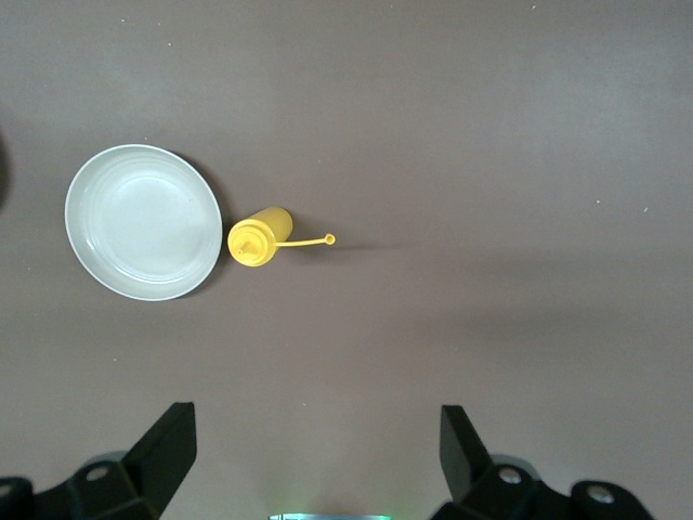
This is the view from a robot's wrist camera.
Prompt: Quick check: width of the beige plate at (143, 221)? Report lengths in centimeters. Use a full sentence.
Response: Width-wise, the beige plate at (143, 221) comes in at 19.6 cm.

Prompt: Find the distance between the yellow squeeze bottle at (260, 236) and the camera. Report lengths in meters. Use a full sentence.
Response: From the viewpoint of this photo, the yellow squeeze bottle at (260, 236) is 0.398 m away.

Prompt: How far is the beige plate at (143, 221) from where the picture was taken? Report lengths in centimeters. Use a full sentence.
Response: Relative to the camera, the beige plate at (143, 221) sits at a depth of 53.9 cm.

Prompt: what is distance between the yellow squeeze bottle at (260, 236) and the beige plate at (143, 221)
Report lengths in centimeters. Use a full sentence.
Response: Measured in 3D, the distance from the yellow squeeze bottle at (260, 236) to the beige plate at (143, 221) is 23.2 cm.

